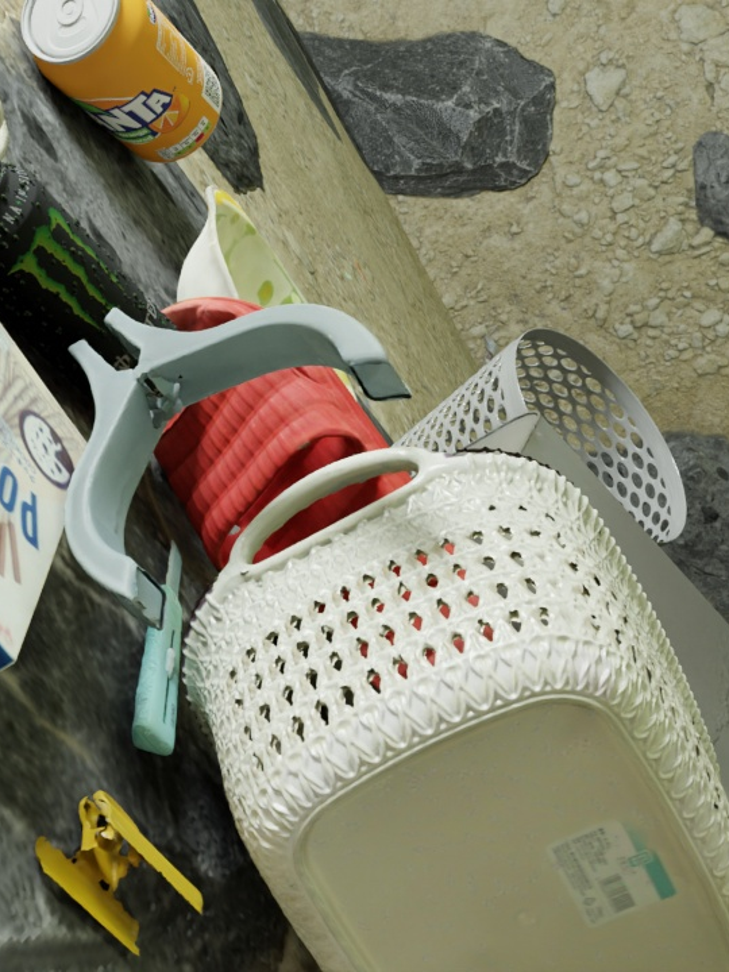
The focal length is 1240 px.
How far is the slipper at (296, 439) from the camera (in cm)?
57.6
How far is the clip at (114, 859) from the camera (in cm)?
39.1
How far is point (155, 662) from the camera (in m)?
0.508
